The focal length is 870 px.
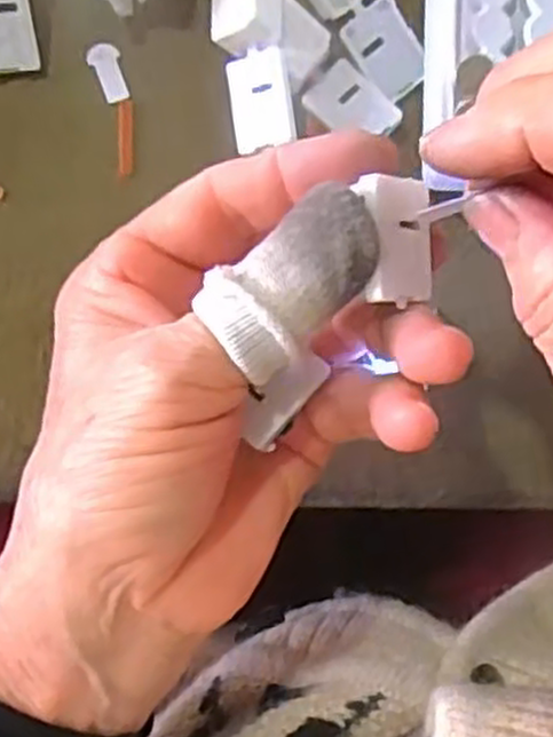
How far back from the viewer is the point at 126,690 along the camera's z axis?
0.681 feet

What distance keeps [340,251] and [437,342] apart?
0.03m

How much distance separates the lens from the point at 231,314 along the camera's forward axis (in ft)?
0.60

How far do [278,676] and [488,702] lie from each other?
0.10 meters

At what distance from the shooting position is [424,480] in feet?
0.93

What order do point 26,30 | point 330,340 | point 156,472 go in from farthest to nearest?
1. point 26,30
2. point 330,340
3. point 156,472

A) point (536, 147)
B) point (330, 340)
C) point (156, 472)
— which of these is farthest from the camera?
point (330, 340)

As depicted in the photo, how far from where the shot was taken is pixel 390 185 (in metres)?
0.19

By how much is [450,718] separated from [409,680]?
69 millimetres

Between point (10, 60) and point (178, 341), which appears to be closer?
point (178, 341)

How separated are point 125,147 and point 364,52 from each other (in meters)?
0.08

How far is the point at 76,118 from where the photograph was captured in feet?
0.91

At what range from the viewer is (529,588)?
0.32 metres

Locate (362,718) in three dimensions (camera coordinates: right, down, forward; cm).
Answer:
(2.8, 11.6, 27.6)

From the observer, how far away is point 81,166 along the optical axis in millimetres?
276

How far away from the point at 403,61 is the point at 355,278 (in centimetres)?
12.3

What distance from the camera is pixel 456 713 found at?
8.57 inches

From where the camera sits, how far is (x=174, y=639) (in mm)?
206

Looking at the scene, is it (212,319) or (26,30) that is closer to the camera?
(212,319)

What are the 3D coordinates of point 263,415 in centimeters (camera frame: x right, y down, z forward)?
(-0.3, 1.2, 20.9)

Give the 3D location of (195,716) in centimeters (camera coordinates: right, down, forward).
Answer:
(-2.9, 12.4, 29.8)

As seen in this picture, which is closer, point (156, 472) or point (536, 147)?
point (536, 147)

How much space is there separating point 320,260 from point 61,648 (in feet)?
0.35
